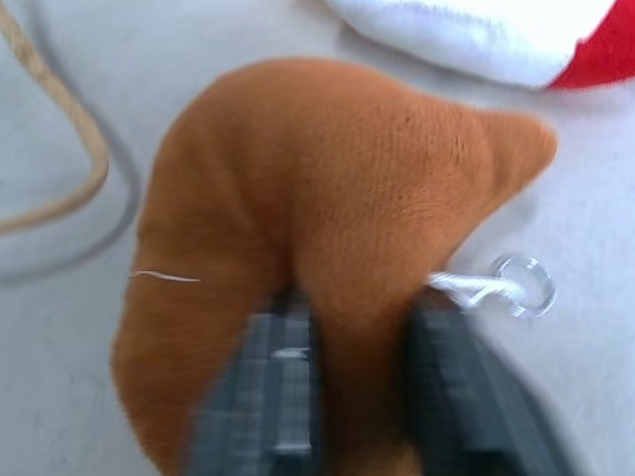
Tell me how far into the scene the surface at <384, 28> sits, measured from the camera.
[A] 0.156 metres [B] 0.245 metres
[A]
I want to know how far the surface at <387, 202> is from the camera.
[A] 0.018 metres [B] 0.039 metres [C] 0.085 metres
[C]
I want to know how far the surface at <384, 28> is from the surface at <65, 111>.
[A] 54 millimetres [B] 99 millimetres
[B]
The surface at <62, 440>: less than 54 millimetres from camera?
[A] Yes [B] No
[B]
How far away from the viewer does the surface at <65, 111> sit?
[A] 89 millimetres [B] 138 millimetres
[B]
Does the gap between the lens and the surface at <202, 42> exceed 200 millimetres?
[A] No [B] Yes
[A]
